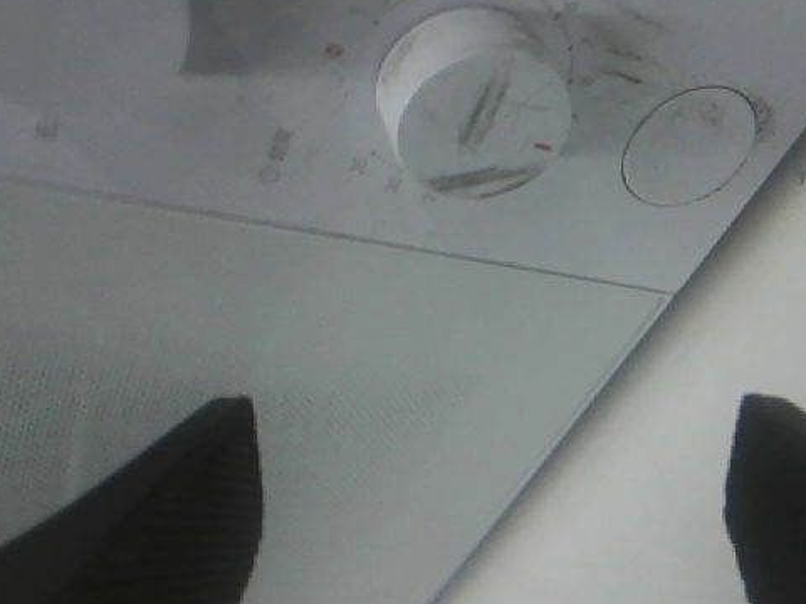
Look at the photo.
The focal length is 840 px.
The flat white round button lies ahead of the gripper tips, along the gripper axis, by 9.7 cm.
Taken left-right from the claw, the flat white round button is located 5.1 cm right.
